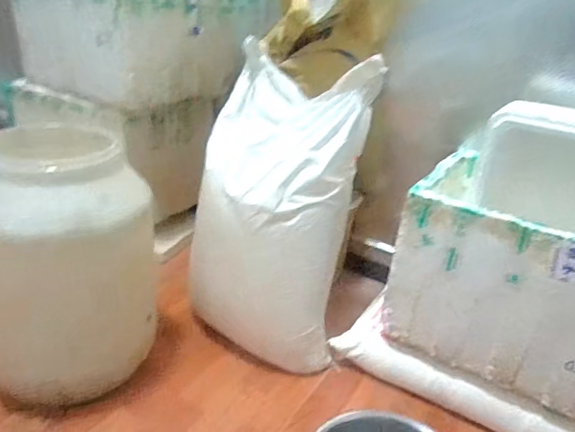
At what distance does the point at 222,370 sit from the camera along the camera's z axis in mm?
1204

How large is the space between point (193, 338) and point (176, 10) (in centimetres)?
96.8

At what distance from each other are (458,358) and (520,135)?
21.08 inches

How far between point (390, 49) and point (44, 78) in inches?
47.59

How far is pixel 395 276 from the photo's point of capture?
1.13 m

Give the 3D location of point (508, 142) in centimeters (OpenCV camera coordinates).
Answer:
(43.8, -14.5, 92.7)

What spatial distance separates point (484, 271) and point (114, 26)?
45.81 inches

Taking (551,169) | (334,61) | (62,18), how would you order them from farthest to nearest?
(62,18) → (334,61) → (551,169)

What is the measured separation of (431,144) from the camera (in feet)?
5.33

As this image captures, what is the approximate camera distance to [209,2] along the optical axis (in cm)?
149.7

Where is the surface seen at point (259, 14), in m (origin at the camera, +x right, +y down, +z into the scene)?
(-0.098, -0.715, 1.655)

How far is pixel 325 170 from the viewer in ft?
3.56

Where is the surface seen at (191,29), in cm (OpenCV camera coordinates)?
(-30.0, -58.4, 146.2)

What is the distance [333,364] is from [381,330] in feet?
0.54

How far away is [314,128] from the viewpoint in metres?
1.12

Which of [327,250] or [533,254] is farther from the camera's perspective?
[327,250]

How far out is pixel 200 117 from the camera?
5.674 ft

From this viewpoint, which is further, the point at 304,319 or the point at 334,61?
the point at 334,61

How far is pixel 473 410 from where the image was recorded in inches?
44.14

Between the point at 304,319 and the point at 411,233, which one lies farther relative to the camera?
the point at 304,319

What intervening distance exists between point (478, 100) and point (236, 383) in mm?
1126

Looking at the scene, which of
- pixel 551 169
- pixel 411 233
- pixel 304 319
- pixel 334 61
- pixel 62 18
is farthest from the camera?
pixel 62 18

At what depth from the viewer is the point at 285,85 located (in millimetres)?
1278
